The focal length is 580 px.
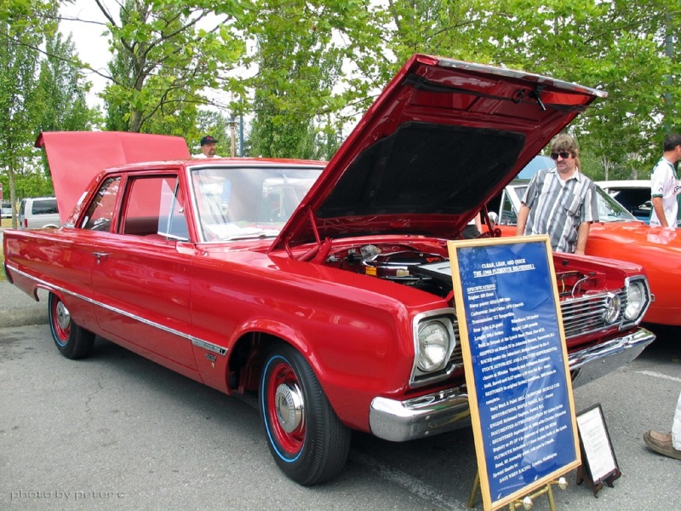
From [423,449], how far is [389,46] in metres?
9.22

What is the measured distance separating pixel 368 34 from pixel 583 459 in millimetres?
9407

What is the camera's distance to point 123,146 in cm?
756

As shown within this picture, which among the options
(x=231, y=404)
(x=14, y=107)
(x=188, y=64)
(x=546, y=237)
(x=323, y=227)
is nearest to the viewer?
(x=546, y=237)

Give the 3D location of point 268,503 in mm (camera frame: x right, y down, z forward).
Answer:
(-329, 1133, 2643)

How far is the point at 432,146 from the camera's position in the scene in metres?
3.21

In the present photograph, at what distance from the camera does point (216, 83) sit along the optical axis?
28.8 ft

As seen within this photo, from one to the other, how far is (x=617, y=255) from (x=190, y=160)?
137 inches

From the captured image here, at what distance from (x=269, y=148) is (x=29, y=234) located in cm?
1728

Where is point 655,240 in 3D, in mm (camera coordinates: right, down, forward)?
(2574, -122, 4734)

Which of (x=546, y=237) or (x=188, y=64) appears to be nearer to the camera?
(x=546, y=237)

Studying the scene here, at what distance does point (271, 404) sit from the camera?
2973 mm

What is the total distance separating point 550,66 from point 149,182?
363 inches

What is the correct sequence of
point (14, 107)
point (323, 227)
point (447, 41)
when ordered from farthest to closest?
point (14, 107) > point (447, 41) > point (323, 227)

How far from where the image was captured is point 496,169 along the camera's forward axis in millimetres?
3664

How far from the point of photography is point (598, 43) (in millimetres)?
12625

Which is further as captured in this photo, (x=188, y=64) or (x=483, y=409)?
(x=188, y=64)

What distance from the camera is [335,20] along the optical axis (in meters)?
9.22

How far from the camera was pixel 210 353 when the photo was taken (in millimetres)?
3135

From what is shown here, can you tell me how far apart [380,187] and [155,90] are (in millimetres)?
5667

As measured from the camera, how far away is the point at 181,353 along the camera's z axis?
3422 mm

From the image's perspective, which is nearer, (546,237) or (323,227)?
(546,237)

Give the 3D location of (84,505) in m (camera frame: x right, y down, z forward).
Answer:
(-1.17, 1.15, 2.65)
